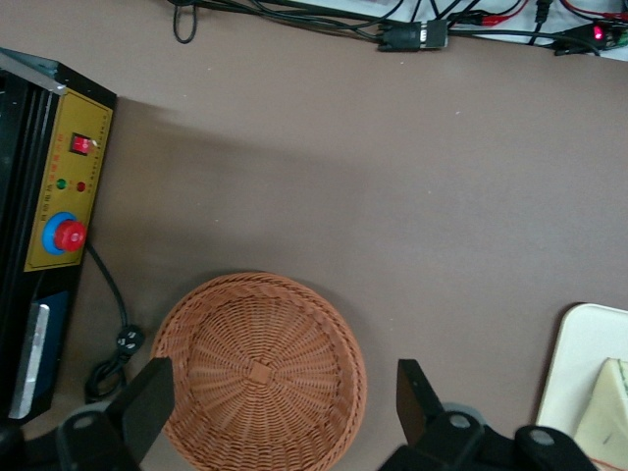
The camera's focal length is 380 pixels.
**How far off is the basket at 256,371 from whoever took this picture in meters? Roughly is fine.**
0.53

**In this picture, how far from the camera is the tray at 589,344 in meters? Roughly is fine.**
0.50

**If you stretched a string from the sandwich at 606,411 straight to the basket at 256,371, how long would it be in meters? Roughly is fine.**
0.46

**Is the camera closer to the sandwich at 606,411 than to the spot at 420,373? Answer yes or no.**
no

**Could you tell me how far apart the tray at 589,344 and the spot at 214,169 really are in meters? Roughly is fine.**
0.56

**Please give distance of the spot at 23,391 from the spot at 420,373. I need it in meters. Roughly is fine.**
0.55

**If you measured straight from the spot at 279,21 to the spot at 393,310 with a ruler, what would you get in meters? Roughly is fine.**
0.43

